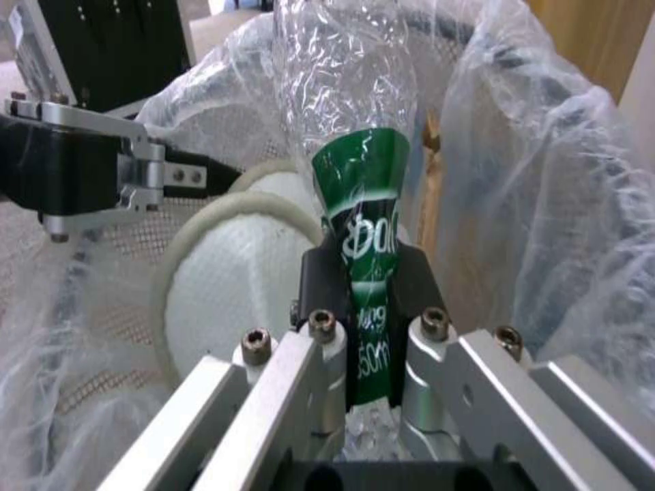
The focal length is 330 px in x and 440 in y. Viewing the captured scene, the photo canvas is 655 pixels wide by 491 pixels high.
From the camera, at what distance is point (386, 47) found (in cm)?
12.4

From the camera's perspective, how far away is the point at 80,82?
1.045 meters

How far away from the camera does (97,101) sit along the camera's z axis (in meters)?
1.083

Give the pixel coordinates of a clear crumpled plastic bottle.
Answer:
[355, 204]

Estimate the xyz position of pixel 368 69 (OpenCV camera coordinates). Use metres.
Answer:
(0.015, -0.050, 0.124)

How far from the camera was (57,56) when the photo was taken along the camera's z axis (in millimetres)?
983

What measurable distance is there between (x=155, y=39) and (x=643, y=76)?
4.636 ft

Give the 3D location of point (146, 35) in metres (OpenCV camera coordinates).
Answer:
(-0.635, -0.555, 1.138)

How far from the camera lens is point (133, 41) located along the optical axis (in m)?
1.115

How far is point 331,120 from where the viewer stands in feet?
0.404

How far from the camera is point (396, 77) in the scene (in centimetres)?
12.3

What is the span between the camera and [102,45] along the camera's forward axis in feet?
3.456
